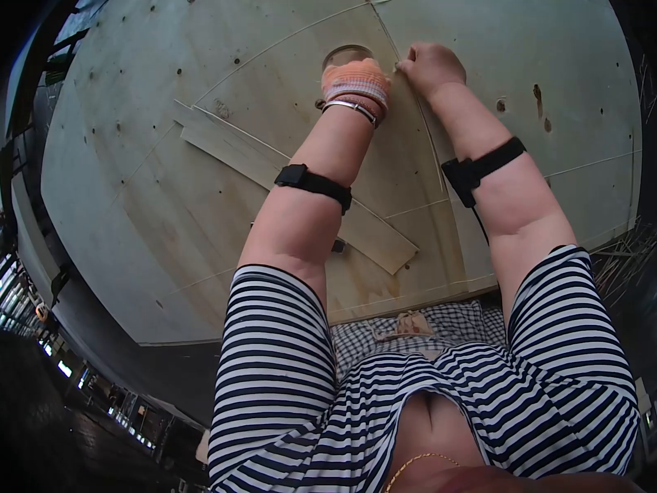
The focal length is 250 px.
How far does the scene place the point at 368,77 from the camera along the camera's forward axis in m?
0.269

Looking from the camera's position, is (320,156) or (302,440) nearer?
(302,440)

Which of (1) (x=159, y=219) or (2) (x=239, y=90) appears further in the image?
(1) (x=159, y=219)

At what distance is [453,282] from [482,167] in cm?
35.2

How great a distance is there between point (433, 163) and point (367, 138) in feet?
0.585

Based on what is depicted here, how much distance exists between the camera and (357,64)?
28.0 centimetres

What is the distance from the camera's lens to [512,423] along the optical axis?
11.8 centimetres

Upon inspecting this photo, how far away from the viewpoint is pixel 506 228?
0.702 feet

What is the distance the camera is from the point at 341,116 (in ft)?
0.850

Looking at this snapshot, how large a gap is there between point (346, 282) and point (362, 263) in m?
0.069

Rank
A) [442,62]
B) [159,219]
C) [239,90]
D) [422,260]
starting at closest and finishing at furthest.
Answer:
[442,62]
[239,90]
[422,260]
[159,219]

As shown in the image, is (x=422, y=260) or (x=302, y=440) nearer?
(x=302, y=440)

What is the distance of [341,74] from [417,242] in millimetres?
342

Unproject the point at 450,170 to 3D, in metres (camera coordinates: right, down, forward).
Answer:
(0.159, -0.103, 0.298)

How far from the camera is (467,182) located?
0.880ft

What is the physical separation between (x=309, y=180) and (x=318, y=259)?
8.3 centimetres

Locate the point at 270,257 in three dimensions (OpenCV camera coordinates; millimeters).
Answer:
(-54, 10, 230)

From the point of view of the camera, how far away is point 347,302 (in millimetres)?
614

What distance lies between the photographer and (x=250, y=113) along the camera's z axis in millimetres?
403

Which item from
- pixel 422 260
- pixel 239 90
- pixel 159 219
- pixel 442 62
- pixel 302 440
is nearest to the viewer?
pixel 302 440

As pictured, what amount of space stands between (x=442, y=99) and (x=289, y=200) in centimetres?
21.9

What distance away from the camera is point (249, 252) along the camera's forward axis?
24.4cm

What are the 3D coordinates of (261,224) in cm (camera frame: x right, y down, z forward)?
(-6.7, -2.2, 24.7)
